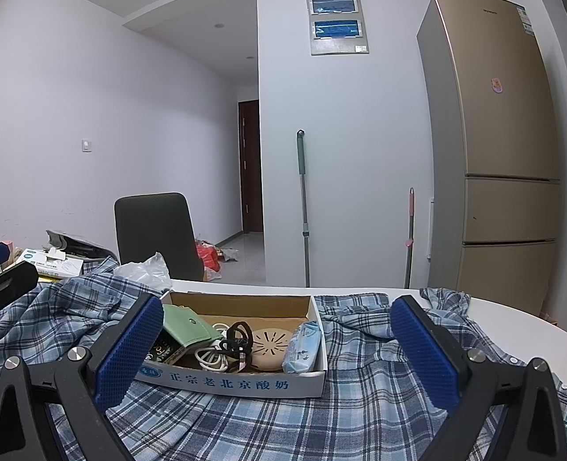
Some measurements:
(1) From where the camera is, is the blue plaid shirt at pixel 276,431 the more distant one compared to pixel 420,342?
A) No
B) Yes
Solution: B
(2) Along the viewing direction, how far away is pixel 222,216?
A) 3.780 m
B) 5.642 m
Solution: A
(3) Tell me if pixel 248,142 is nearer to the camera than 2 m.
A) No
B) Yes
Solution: A
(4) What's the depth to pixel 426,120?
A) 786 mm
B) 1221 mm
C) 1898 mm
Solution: B
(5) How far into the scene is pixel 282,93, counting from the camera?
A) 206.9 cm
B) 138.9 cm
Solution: B
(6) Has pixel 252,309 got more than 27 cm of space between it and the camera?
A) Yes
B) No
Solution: A
